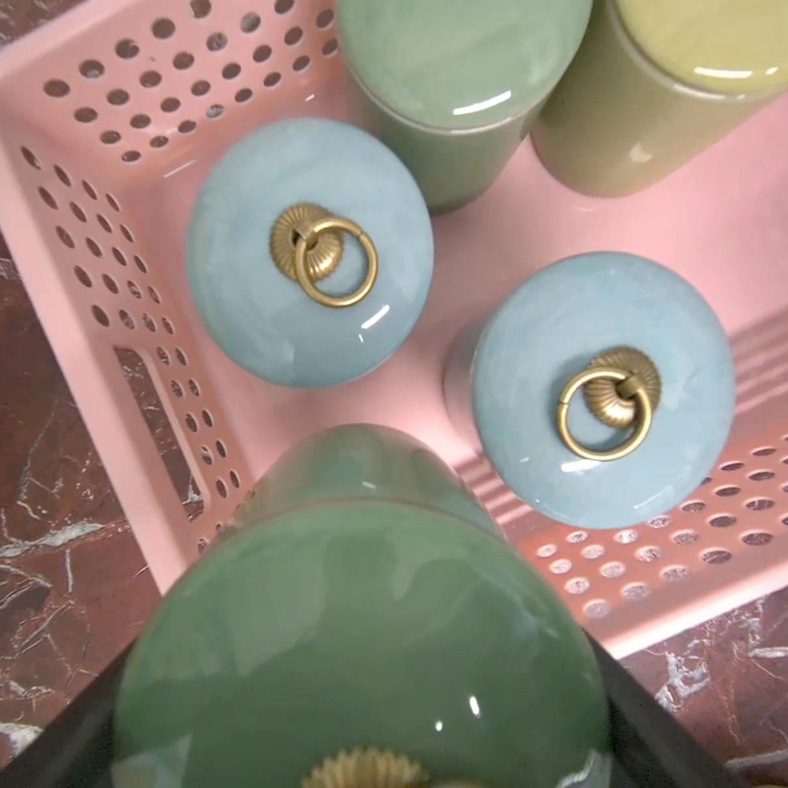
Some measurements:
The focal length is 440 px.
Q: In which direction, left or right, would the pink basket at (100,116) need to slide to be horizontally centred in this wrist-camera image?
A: right
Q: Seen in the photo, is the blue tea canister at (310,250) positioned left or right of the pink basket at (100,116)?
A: right
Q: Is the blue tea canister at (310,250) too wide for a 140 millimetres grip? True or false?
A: false
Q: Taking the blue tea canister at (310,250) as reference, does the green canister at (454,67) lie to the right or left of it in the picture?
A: right
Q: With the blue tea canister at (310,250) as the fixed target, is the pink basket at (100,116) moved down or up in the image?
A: down
